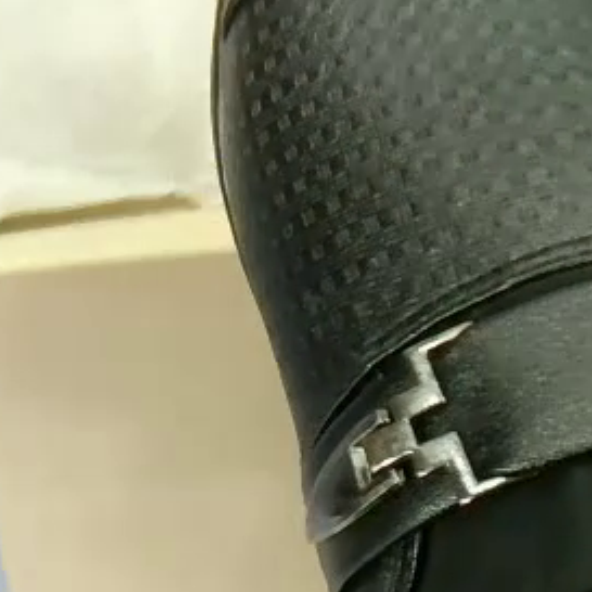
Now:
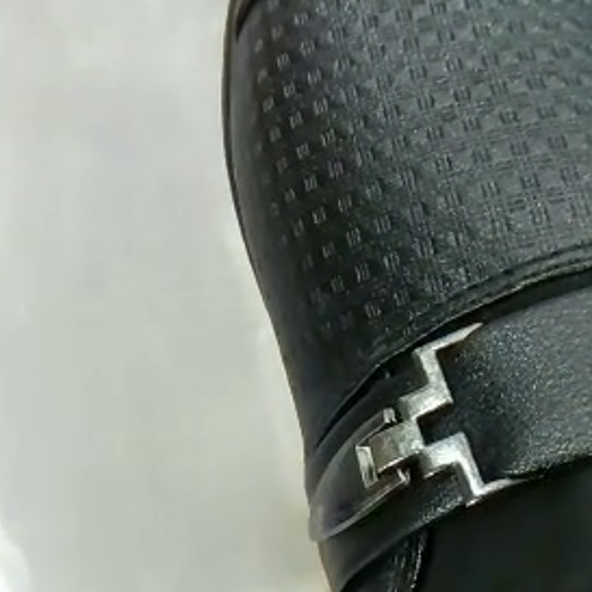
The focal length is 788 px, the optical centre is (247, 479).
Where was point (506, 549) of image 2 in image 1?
on the gripper
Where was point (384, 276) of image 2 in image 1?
moved
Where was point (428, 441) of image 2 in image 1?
moved
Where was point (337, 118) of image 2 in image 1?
moved
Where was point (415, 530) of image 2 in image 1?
on the gripper
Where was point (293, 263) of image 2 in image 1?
on the gripper
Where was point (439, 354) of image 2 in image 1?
moved
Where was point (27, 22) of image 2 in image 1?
out of view
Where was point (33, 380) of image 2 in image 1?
out of view
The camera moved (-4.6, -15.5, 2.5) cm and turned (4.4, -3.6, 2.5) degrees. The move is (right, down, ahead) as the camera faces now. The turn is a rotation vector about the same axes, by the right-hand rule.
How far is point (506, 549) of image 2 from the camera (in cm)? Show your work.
Same point in image 1: it moves with the camera, so can't triangulate
Depth ≈ 9.9 cm
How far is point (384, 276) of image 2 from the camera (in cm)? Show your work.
Same point in image 1: it moved, so can't triangulate
Depth ≈ 11.1 cm
